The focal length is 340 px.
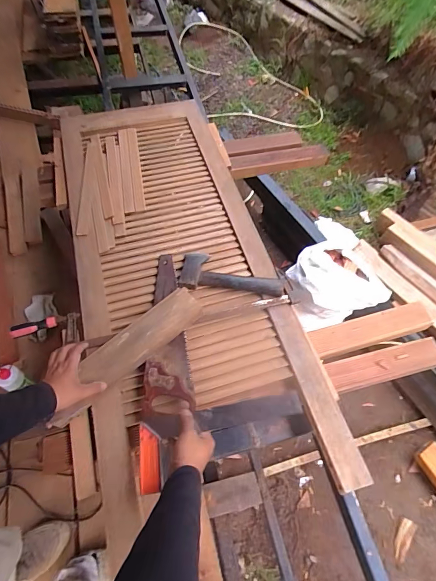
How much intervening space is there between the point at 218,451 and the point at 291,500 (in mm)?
1122

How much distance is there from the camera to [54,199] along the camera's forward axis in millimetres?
1069

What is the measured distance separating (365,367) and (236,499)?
595 millimetres

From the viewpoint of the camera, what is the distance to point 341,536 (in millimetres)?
1559

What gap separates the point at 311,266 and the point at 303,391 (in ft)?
3.596

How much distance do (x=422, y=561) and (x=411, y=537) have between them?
0.101 m

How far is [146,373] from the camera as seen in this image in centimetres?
72.1

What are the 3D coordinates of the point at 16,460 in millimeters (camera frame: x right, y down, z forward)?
(-601, 509, 1016)

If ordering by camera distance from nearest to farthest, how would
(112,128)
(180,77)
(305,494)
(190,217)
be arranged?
(190,217)
(112,128)
(180,77)
(305,494)

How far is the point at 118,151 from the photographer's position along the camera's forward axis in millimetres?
1135

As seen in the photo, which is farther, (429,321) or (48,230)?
(48,230)

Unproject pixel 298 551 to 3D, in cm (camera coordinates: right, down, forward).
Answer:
(36.8, 118.9, 154.9)

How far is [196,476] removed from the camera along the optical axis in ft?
1.744

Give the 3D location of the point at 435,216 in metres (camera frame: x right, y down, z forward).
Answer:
(1.572, -0.534, 2.456)

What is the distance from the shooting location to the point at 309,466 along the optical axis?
5.587 ft

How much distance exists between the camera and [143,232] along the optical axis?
0.968 m

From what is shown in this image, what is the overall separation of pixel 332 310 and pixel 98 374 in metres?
1.295

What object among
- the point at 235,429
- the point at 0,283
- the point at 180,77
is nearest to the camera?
the point at 235,429

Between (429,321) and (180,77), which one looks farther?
(180,77)

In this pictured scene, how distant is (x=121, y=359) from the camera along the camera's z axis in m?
0.723

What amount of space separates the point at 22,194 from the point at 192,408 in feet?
4.420

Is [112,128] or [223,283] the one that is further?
[112,128]

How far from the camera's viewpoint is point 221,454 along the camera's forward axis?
2.477 feet
